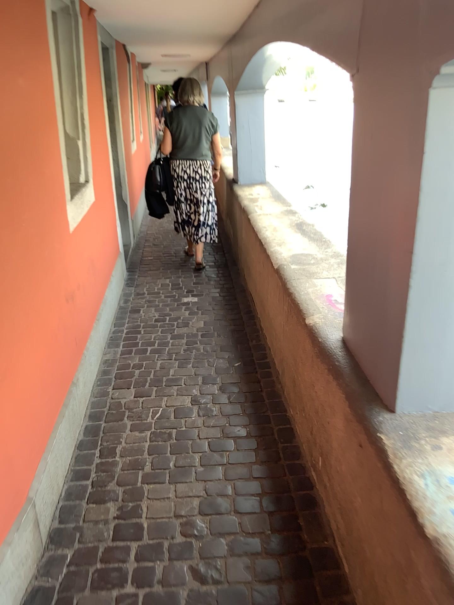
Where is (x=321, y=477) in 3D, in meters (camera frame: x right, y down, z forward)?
(0.34, 0.66, 1.81)

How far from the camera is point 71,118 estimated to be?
8.68 ft

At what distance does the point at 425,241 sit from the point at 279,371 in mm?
1572

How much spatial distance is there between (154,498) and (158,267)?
118 inches

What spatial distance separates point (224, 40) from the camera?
4480mm

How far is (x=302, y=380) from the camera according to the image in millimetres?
2070

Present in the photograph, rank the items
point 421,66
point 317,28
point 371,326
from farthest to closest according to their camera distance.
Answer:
1. point 317,28
2. point 371,326
3. point 421,66

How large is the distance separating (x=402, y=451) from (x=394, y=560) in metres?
0.24

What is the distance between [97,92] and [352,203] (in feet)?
7.88

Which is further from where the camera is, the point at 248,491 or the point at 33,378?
the point at 248,491

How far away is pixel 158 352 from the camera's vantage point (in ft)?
10.0

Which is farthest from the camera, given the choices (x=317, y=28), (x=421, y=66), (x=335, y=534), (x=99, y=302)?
(x=99, y=302)

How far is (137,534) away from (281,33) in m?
2.29

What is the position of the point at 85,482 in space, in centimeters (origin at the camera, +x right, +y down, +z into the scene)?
(-56, 74, 199)

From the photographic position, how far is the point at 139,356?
9.87ft

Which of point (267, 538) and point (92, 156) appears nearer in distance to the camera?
point (267, 538)

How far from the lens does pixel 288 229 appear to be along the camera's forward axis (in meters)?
3.31

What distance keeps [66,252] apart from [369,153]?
1.43 m

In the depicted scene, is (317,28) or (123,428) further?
(123,428)

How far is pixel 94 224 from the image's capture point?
308cm

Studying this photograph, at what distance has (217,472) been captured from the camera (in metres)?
2.02

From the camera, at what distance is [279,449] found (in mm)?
2158

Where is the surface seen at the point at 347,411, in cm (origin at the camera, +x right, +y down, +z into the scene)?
(37, 35, 151)
